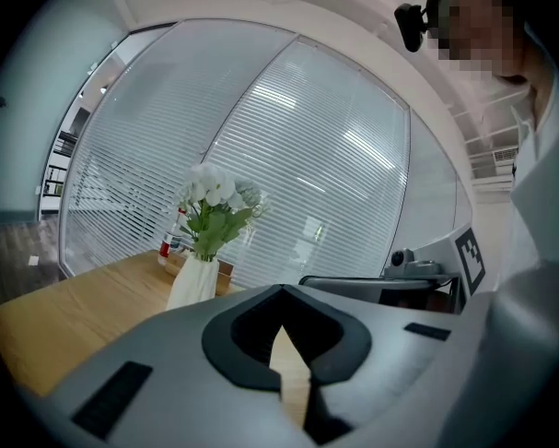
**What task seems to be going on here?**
Possibly handling or arranging a vase of flowers.

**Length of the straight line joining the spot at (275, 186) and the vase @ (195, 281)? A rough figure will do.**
About 0.48 meters, straight-line.

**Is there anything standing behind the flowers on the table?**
Yes, a bottle with some red on it.

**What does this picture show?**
A wide-angle view from a gripper camera shows a white vase of flowers on a wooden table, with a bottle behind it, large windows with blinds, and part of a person at the right.

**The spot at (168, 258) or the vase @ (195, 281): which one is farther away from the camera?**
The spot at (168, 258) is further away.

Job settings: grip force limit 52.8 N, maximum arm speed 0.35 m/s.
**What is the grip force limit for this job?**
52.8 N

